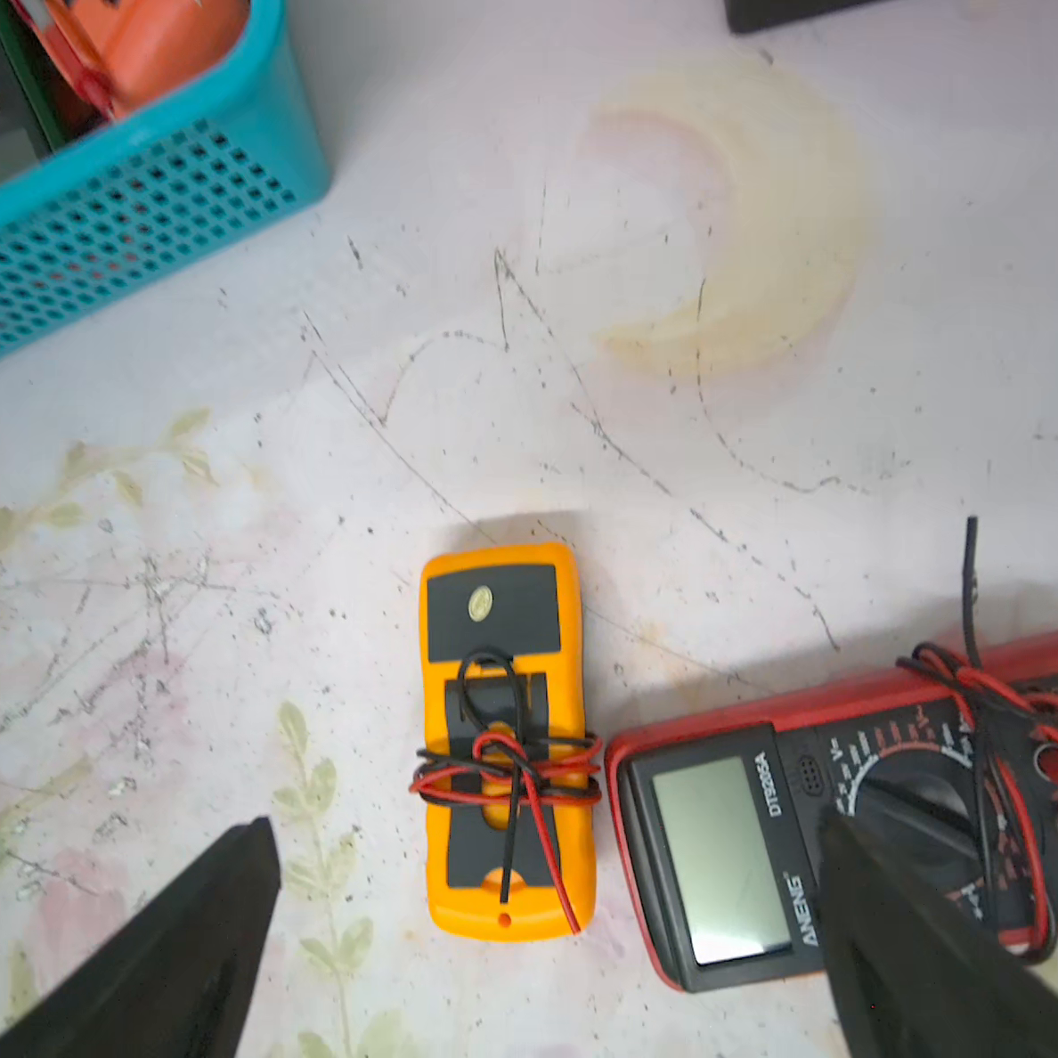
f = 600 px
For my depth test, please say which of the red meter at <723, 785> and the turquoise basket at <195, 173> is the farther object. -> turquoise basket
